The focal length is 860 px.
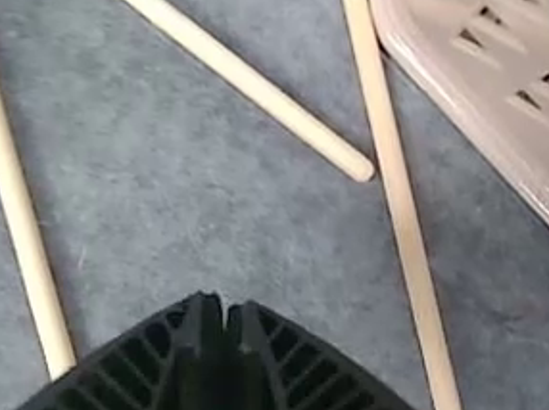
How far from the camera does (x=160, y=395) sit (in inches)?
4.21

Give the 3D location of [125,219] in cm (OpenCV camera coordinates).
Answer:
(-3.4, 0.3, 19.7)

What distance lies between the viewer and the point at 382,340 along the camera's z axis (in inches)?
7.76

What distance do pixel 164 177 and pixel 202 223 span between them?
0.045ft

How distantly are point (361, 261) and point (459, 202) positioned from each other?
0.027 meters

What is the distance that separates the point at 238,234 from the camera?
0.198 m

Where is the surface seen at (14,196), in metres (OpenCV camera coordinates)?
(-0.058, -0.002, 0.195)

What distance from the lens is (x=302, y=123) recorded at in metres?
0.194

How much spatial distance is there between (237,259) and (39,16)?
7.2cm

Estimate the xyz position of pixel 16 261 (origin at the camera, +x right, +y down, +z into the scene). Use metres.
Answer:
(-0.058, 0.013, 0.196)

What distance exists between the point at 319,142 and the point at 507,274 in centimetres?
5.3

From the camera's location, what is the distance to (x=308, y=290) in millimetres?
198

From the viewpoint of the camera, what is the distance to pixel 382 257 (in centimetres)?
19.8

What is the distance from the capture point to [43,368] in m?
0.195

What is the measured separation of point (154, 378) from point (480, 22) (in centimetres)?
8.5

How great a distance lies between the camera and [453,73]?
7.31 inches

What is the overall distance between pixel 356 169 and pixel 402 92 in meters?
0.022

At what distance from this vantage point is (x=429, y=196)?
0.199 metres
